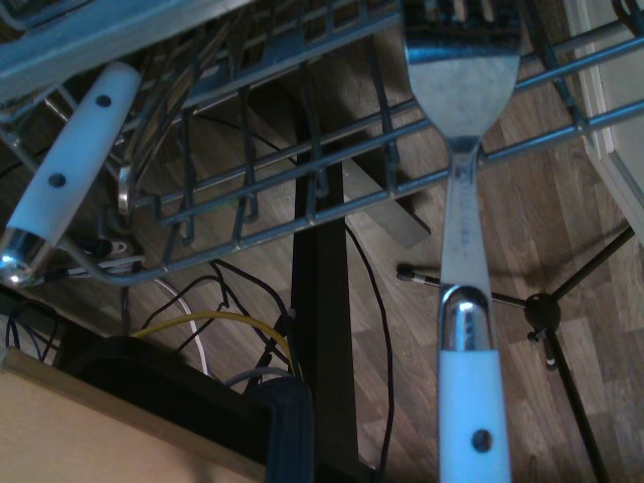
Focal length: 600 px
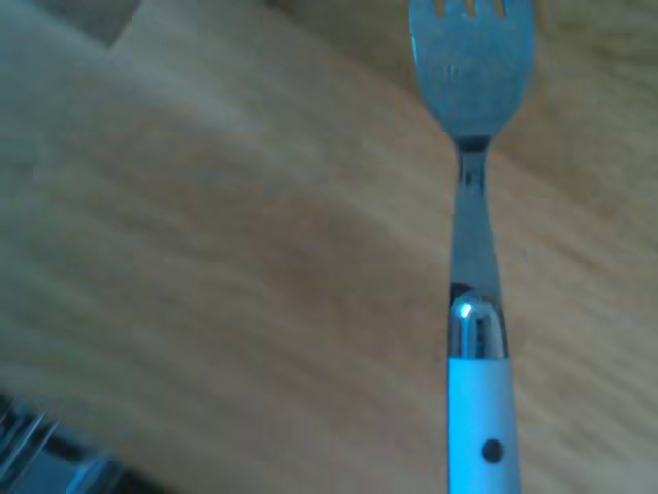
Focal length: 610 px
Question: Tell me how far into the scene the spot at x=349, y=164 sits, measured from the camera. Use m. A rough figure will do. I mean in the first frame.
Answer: Close to 1.15 m.

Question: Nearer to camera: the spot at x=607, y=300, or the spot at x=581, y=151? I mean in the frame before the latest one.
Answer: Should be the spot at x=581, y=151.

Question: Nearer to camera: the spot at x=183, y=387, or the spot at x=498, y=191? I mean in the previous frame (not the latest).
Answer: That's the spot at x=183, y=387.

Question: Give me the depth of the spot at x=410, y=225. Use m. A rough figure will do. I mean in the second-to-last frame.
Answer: The depth is 1.26 m.

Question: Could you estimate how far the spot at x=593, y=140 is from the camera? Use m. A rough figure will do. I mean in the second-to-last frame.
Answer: 1.13 m or so.

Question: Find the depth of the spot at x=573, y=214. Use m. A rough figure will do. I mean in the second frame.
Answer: Looks like 0.24 m.

